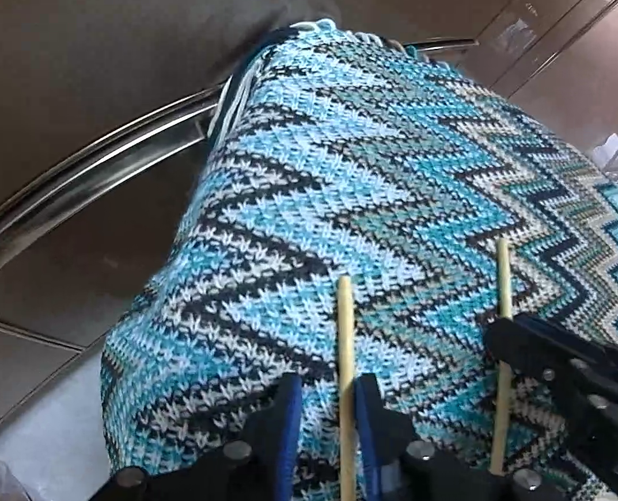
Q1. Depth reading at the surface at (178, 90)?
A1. 6.9 in

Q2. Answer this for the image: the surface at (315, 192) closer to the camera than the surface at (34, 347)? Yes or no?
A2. yes

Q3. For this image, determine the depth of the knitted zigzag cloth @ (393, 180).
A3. 6.2 in

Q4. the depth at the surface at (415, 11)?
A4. 9.2 in

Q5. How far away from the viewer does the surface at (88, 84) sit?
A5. 5.0 in

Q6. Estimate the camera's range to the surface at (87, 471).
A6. 16.5 in

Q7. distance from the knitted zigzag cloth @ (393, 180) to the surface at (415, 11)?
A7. 7.5 in

